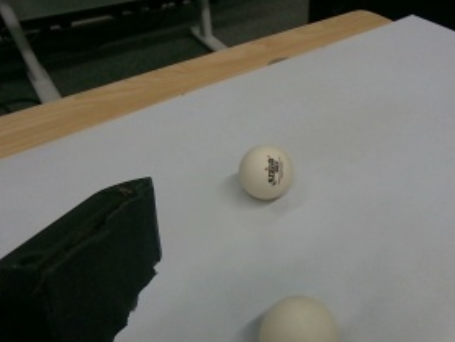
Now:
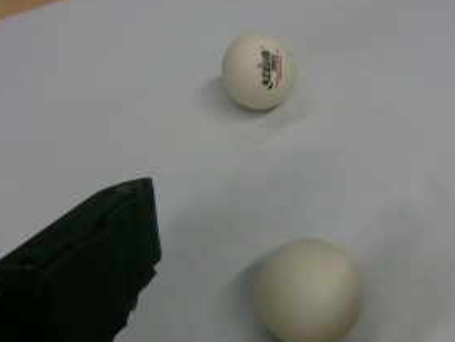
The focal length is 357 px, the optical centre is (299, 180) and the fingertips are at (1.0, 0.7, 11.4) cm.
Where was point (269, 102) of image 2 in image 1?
[273, 194]
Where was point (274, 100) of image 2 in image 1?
[277, 193]
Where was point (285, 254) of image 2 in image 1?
[279, 305]
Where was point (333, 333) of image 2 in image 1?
out of view
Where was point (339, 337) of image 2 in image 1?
out of view
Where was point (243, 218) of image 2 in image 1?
[248, 282]
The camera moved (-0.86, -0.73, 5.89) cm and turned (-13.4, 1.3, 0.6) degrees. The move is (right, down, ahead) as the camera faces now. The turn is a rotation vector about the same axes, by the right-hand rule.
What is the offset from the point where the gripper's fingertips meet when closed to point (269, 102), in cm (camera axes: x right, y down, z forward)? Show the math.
In image 1: (273, 194)
Lens distortion: small
Without the rotation = (273, 194) rotated by (13.4, -1.3, -0.6) degrees = (264, 110)
Parallax in y = 110 − 102 = 8 px, too small to triangulate
Depth by eye ≈ 19.2 cm
Right of the camera = (x − centre x) × depth ÷ focal length = (269 − 299) × 19.2 ÷ 357 = -1.6 cm
Down from the camera = (y − centre y) × depth ÷ focal length = (102 − 180) × 19.2 ÷ 357 = -4.2 cm
From the fingertips = (right, down, depth) − fingertips = (-1.6, -4.2, 19.2) − (1.0, 0.7, 11.4) = (-2.6, -4.9, 7.8) cm
Between the fingers? no
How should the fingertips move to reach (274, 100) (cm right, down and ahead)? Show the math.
In image 1: (277, 193)
Lens distortion: small
Without the rotation = (277, 193) rotated by (13.4, -1.3, -0.6) degrees = (268, 109)
Parallax in y = 109 − 100 = 9 px, too small to triangulate
Depth by eye ≈ 19.1 cm
Right of the camera = (x − centre x) × depth ÷ focal length = (274 − 299) × 19.1 ÷ 357 = -1.3 cm
Down from the camera = (y − centre y) × depth ÷ focal length = (100 − 180) × 19.1 ÷ 357 = -4.3 cm
From the fingertips = (right, down, depth) − fingertips = (-1.3, -4.3, 19.1) − (1.0, 0.7, 11.4) = (-2.3, -5.0, 7.7) cm
Between the fingers? no
